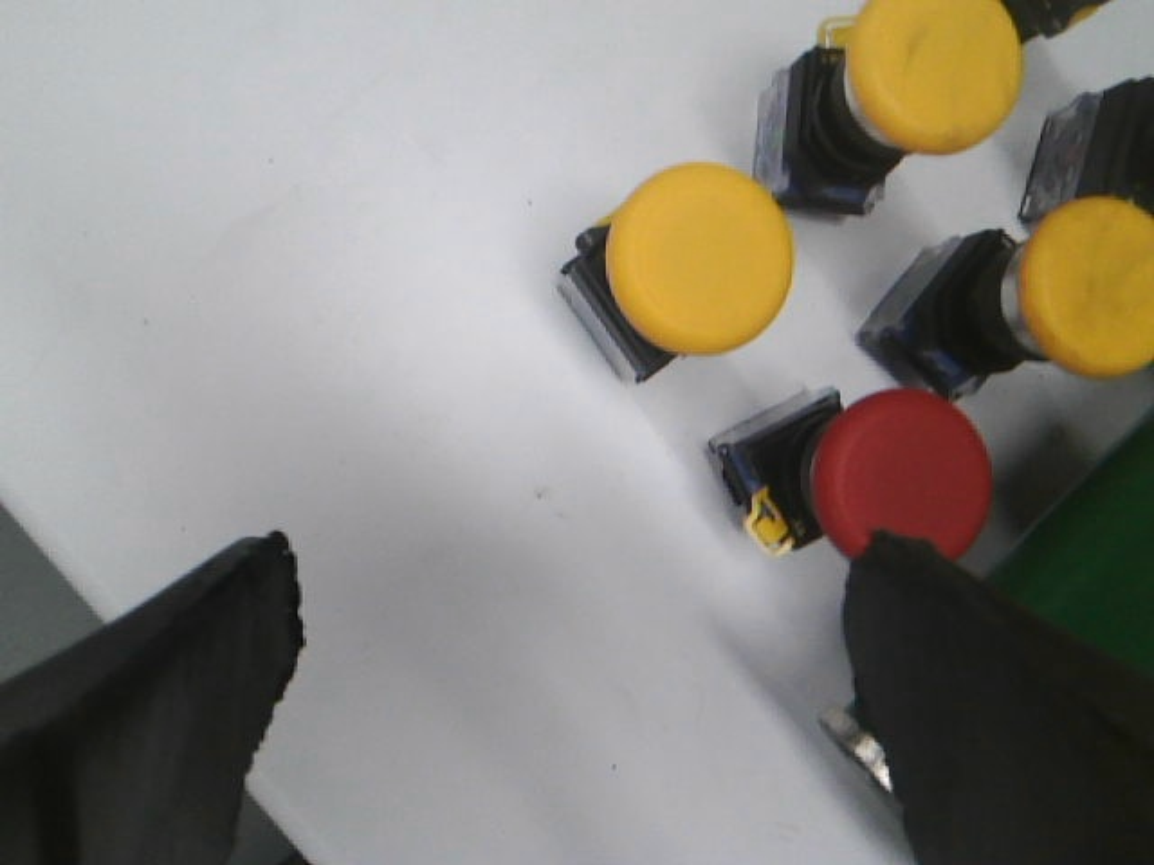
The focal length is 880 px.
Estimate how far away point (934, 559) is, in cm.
10.1
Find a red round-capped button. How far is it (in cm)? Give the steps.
Location: (898, 460)
Opposite edges: (814, 471), (990, 474)
Size in the image = sqrt((990 - 814)^2 + (474 - 471)^2) = 176 px
Actual size: about 3.7 cm
Distance = focal length * actual size / size in the image = 880 * 3.7 / 176 = 18.5 cm
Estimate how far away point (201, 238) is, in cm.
23.4
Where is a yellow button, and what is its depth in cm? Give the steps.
Location: (698, 253)
Opposite edges: (699, 164), (699, 352)
Size in the image = 352 - 164 = 188 px
Actual size: about 3.7 cm
Distance = focal length * actual size / size in the image = 880 * 3.7 / 188 = 17.3 cm
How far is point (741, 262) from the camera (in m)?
0.176
